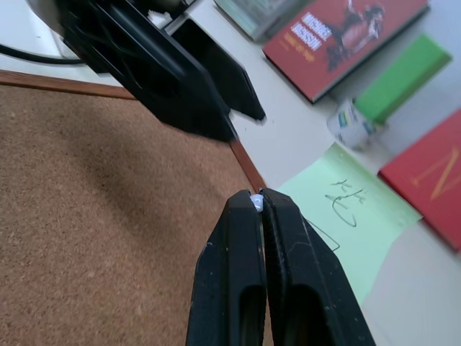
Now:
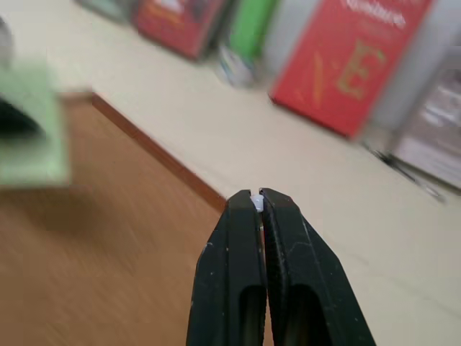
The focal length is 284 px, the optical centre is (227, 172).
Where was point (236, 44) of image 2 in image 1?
[363, 102]
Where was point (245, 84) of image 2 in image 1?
[355, 145]
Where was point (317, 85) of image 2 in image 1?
[439, 178]
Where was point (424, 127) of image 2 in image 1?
out of view
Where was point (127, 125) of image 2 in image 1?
[242, 153]
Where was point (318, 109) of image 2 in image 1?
[430, 204]
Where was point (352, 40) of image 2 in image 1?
out of view
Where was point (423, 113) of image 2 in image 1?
out of view
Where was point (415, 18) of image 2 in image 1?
out of view
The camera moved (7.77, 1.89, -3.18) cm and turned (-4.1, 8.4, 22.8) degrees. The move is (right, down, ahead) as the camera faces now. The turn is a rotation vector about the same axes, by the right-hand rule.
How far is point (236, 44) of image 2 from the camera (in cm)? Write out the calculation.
Match in image 1: (363, 102)
Lens distortion: small
With the camera's turn undone = (363, 102) rotated by (4.1, -8.4, -22.8) degrees = (279, 46)
Shift in x = 279 - 236 = 43 px
Pixels from centre = 279 - 227 = 52 px
Depth = (focal length × move right - pixels from centre × move ahead) / shift = (284 × 7.77 - 52 × (-3.18)) / 43 = (2206.68 - (-165.36)) / 43 = 2372.04 / 43 = 55.2 cm
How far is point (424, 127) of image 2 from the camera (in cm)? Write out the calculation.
Match in image 1: out of view, so can't triangulate
Depth ≈ 46.6 cm
